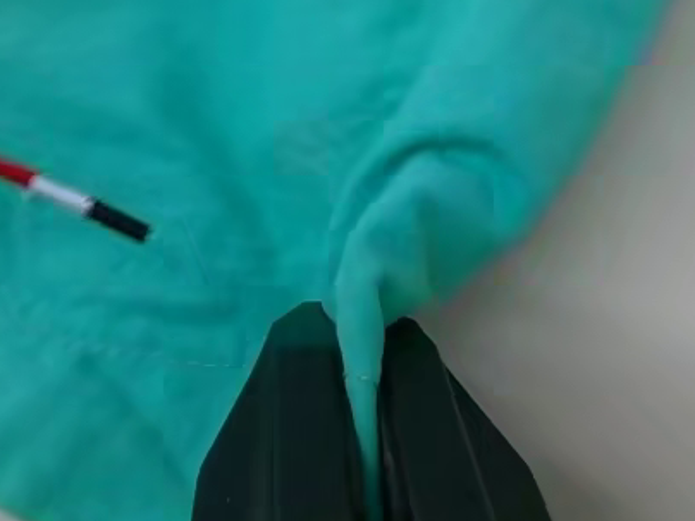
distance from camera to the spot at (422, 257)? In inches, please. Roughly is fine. 3in
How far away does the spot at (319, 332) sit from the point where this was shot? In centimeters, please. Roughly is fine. 8cm
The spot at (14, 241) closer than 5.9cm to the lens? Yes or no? no
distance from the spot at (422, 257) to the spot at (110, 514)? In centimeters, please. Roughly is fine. 5cm
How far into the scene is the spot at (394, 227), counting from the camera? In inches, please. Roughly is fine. 3in
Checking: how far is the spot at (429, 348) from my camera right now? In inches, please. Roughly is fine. 3in
